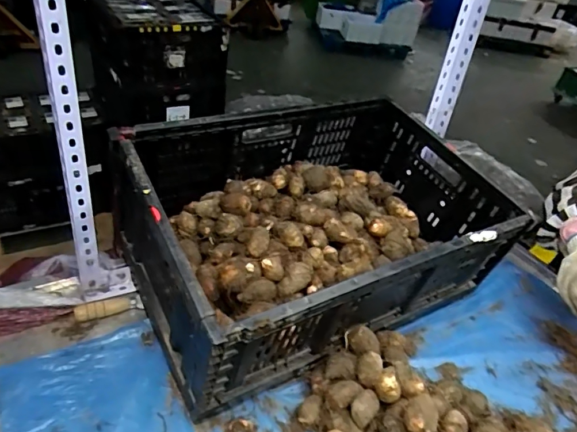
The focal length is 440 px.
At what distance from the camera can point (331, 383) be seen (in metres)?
0.65

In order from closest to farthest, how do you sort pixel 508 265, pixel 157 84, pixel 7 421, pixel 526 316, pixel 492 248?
pixel 7 421, pixel 492 248, pixel 526 316, pixel 508 265, pixel 157 84

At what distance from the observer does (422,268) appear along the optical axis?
624mm

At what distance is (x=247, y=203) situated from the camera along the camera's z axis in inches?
30.49

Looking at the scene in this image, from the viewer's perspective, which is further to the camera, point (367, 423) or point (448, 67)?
point (448, 67)

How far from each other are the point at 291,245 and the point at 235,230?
10.1cm

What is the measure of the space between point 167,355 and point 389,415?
0.33 meters

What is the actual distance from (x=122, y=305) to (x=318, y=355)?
33.6 cm

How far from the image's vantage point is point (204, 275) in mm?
656

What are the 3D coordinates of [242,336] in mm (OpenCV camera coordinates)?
(-51, 132, 481)

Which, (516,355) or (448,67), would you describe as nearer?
(516,355)

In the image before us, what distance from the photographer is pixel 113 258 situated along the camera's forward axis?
81.4 centimetres

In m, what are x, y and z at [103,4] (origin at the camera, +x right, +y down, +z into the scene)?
(-0.849, -0.970, 1.937)

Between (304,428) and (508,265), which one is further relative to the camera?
(508,265)

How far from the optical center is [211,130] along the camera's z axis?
763mm

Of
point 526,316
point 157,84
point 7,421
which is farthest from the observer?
point 157,84

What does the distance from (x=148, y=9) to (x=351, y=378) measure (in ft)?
6.01

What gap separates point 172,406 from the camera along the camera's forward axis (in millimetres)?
616

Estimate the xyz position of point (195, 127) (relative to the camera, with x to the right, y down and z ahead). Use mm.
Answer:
(-161, -153, 742)

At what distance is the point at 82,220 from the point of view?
660 millimetres

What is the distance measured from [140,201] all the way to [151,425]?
30.9cm

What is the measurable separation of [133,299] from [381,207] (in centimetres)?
52.4

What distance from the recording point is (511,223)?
0.73 metres
